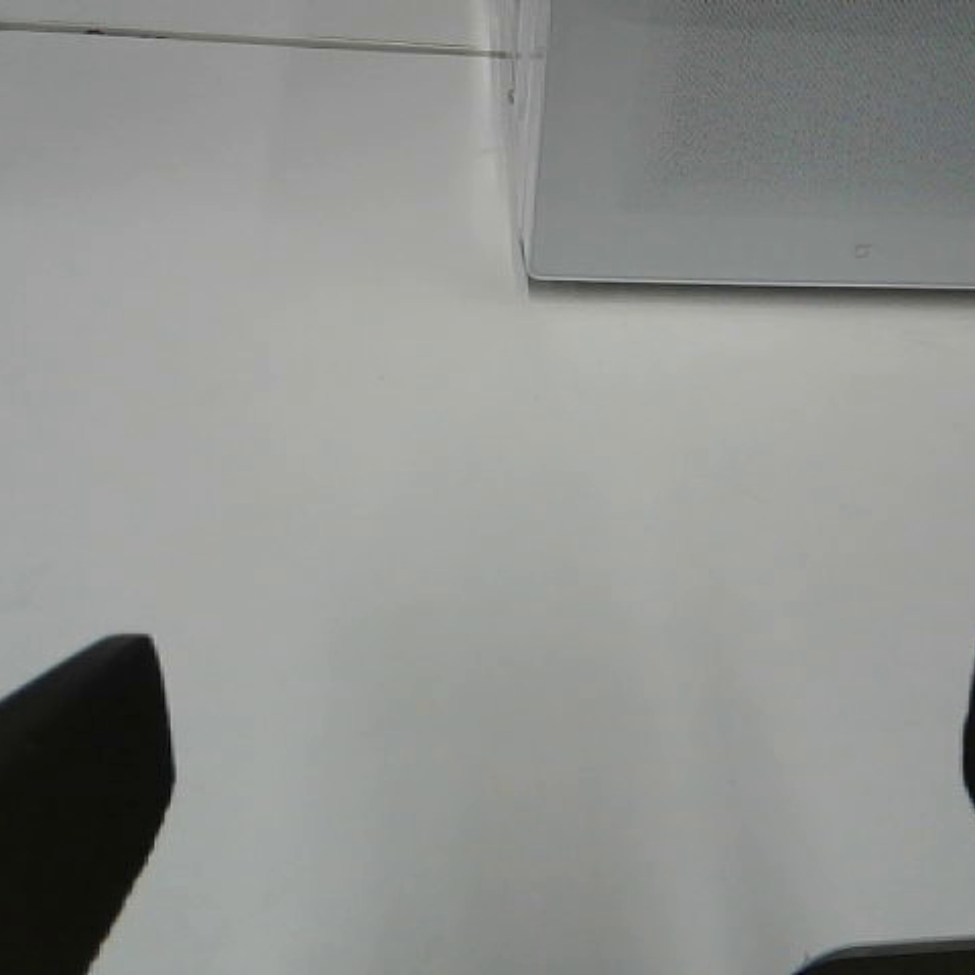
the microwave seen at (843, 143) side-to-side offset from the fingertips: 5 inches to the right.
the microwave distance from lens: 19 inches.
